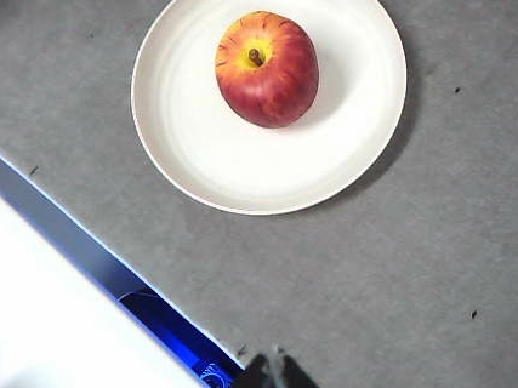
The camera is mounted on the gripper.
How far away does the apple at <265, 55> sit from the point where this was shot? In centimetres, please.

36.0 centimetres.

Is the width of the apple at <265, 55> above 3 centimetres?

Yep.

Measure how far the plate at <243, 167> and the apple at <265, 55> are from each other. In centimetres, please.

8.3 centimetres.

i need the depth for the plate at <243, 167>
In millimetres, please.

407 millimetres.

